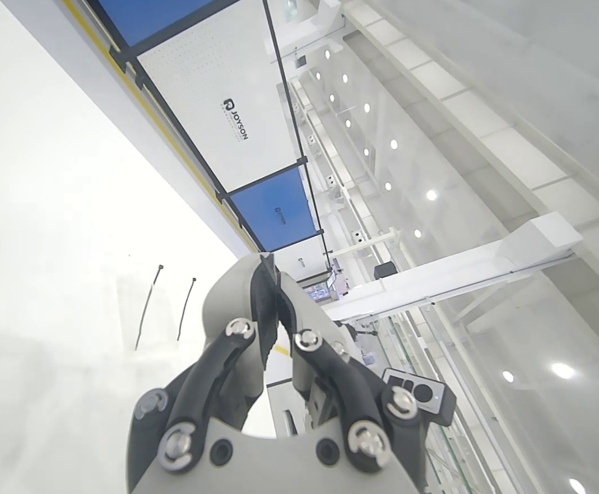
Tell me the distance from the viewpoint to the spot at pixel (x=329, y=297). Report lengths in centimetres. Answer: I'd say 345.5 centimetres.
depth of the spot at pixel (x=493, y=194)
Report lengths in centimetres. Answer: Its depth is about 303.3 centimetres.
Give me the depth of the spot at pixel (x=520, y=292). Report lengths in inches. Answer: Depth: 119.9 inches.
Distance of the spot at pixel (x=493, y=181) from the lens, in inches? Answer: Looks like 118.8 inches.
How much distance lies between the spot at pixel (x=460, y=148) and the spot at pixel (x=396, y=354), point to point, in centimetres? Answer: approx 331.4 centimetres
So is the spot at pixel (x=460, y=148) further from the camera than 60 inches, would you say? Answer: Yes.
